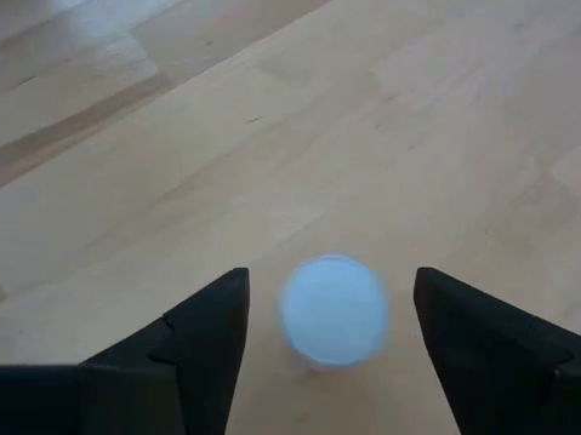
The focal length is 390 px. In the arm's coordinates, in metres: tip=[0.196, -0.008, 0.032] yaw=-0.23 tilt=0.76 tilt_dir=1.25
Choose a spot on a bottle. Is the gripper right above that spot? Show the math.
Bottle: at (334, 309)
Going straight down, the gripper lands at: (331, 289)
Gap right in the picture ≈ -0.002 m
Gap up in the picture ≈ -0.009 m
Picture right, in the arm's axes = (cos(yaw), sin(yaw)) = (cos(-0.23), sin(-0.23)) = (0.974, -0.228)
Picture up, in the arm's axes = (-sin(yaw), cos(yaw)) = (0.228, 0.974)
Move = gap right × picture right + gap up × picture up = -0.002 × (0.974, -0.228) + (-0.009) × (0.228, 0.974) = (-0.004, -0.008) m
Target = tip + move = (0.196, -0.008) + (-0.004, -0.008) = (0.192, -0.016) m
Length of the move = √((-0.004)² + (-0.008)²) = 0.009 m
Lined up (within 0.02 m)? 0.009 < 0.02, so yes
